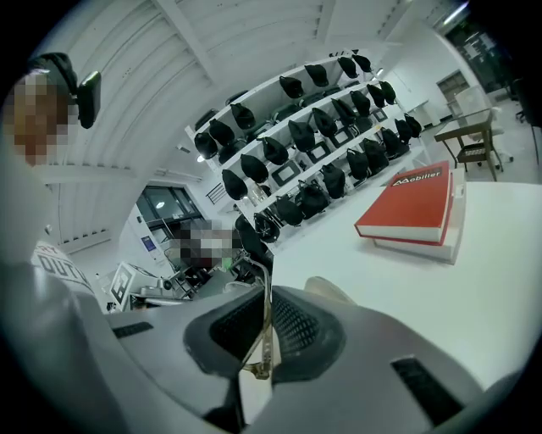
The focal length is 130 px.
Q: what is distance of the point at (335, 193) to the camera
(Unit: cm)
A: 84.5 cm
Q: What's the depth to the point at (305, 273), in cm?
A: 34.0 cm
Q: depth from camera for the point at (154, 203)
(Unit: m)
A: 3.725 m
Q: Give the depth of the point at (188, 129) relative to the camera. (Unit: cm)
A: 84.7 cm
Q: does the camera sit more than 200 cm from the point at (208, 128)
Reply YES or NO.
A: NO
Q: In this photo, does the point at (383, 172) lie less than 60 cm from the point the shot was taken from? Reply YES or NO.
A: NO
